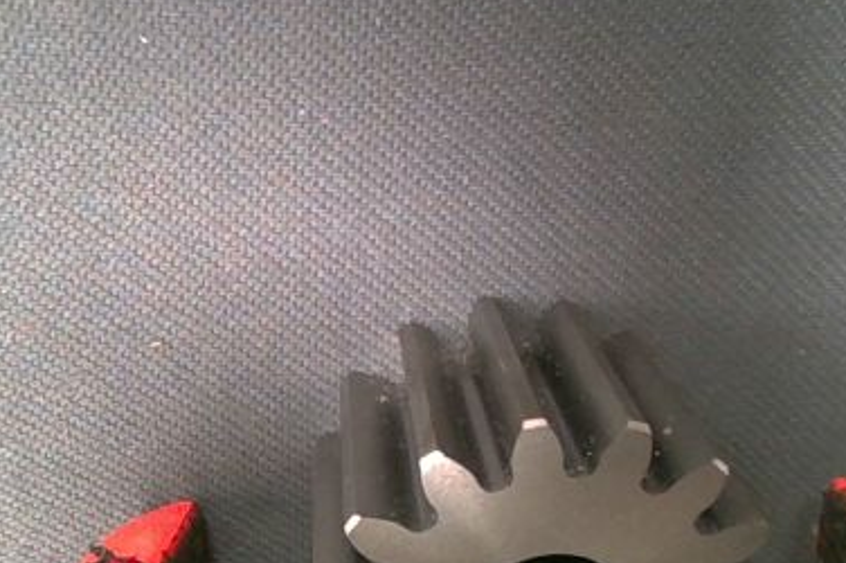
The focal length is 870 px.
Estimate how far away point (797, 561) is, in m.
0.107
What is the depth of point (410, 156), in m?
0.083
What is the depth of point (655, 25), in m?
0.080
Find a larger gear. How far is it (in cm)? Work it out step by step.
Pixel: (532, 525)
Opposite edges: (317, 536), (757, 546)
Size in pixels = √((757 − 317)² + (546 − 536)²) = 440 px
True size ≈ 4.0 cm
Distance from the camera = focal length × true size / size in pixels = 870 × 4.0 / 440 = 7.9 cm
